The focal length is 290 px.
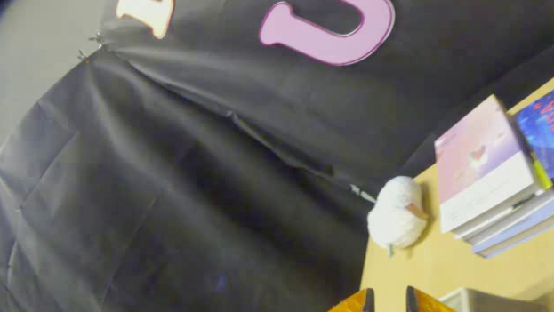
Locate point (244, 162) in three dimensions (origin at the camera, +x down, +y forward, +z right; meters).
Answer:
(0.020, 0.917, -0.105)

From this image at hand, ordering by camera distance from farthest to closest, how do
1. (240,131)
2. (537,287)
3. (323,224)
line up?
(240,131), (323,224), (537,287)

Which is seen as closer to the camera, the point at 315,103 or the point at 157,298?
the point at 157,298

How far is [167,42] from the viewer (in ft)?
2.920

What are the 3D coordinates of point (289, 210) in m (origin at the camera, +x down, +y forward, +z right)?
(0.185, 0.873, 0.033)

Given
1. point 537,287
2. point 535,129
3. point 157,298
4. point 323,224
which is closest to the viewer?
point 537,287

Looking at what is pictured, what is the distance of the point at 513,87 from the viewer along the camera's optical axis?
506mm

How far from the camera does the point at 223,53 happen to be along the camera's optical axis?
828 mm

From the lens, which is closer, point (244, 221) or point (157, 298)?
point (157, 298)

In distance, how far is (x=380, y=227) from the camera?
0.544m

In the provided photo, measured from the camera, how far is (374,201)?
0.959 m

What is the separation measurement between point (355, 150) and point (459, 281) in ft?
1.877

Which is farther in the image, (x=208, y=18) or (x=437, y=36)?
(x=208, y=18)

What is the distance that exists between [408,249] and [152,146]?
0.800m

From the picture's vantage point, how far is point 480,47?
0.491 metres

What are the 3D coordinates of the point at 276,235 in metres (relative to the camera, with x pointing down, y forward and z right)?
(0.255, 0.816, -0.012)

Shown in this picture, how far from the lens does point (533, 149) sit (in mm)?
283

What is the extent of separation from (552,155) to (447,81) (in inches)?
16.22

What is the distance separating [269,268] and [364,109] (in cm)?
55.7

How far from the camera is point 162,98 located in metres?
0.980

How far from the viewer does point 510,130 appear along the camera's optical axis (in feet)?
1.027

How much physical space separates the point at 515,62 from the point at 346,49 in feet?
1.335

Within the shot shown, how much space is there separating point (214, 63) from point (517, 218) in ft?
2.924
